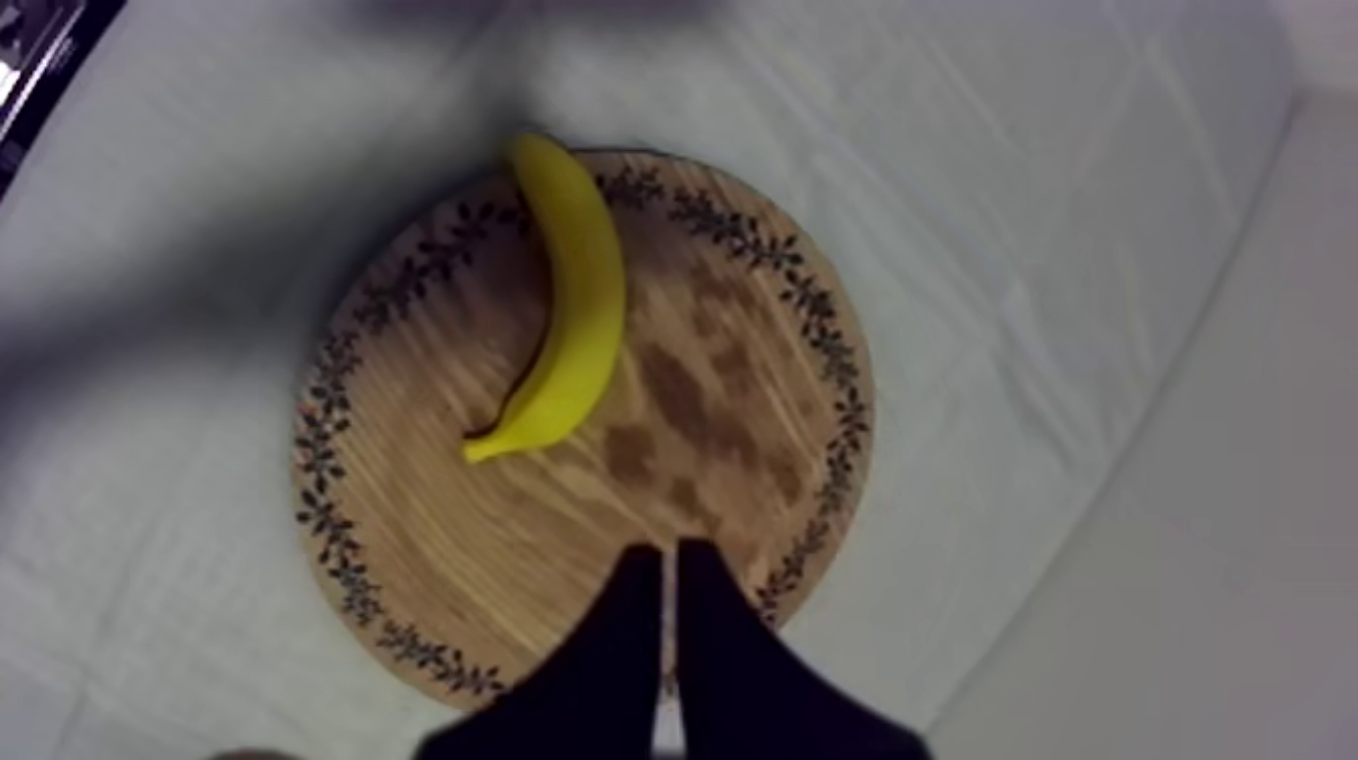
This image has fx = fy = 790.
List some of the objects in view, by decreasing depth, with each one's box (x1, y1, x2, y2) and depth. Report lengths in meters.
1. round wooden board: [295, 152, 873, 707]; 0.404 m
2. yellow banana: [463, 133, 626, 463]; 0.328 m

